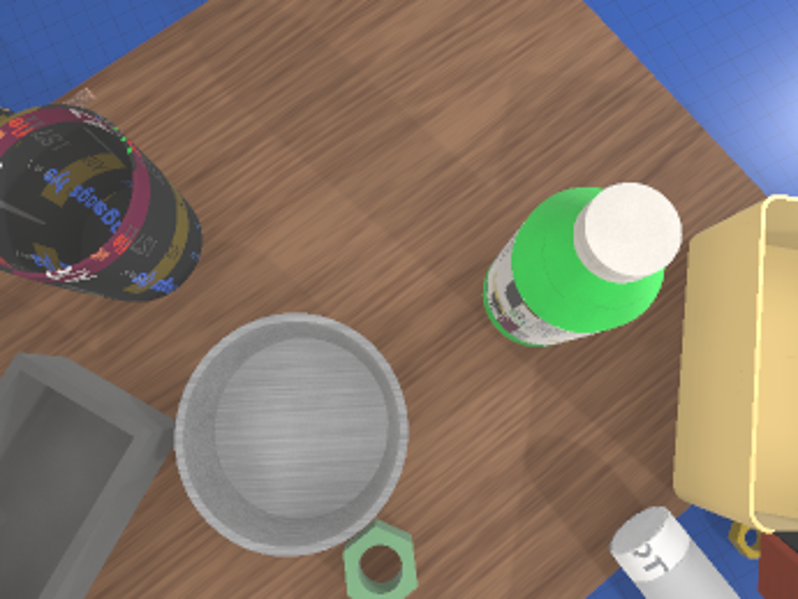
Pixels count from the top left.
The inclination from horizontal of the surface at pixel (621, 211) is 0 deg.
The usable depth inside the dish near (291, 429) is 3.1 centimeters.
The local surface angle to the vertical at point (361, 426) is 90 deg.
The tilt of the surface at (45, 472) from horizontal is 0 deg.
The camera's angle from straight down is 8 deg.
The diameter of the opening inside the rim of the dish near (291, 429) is 9.9 centimeters.
